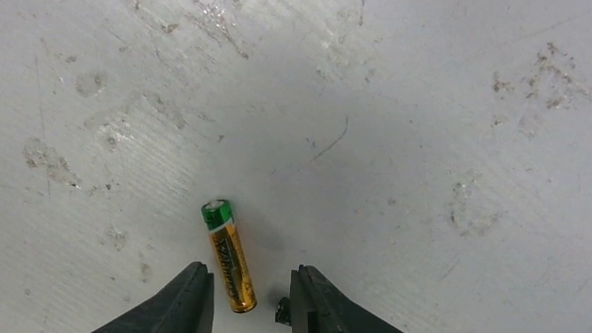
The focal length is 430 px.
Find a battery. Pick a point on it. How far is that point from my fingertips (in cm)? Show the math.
Where the fingertips would meet: pixel (250, 270), depth ≈ 14.9 cm
Battery: pixel (217, 212), depth ≈ 15.1 cm
Ahead = object depth − fingertip depth = 15.1 − 14.9 = 0.2 cm
Right of the fingertips ≈ -1.2 cm
Down from the fingertips ≈ -2.0 cm
Straight-line distance = √(ahead² + right² + down²) = √(0.2² + (-1.2)² + (-2.0)²) = 2.3 cm
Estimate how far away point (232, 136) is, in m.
0.15
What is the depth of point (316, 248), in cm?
16.2
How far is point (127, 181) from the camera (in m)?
0.15
